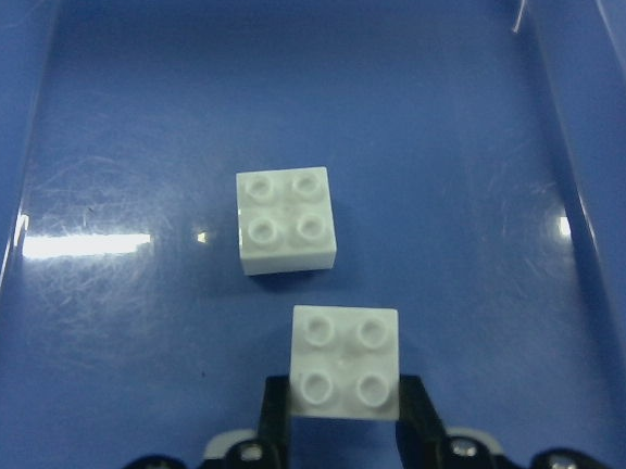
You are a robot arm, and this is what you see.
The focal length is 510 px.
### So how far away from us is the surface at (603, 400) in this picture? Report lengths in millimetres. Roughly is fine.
171

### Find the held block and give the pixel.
(346, 362)

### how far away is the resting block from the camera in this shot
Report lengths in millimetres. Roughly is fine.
168

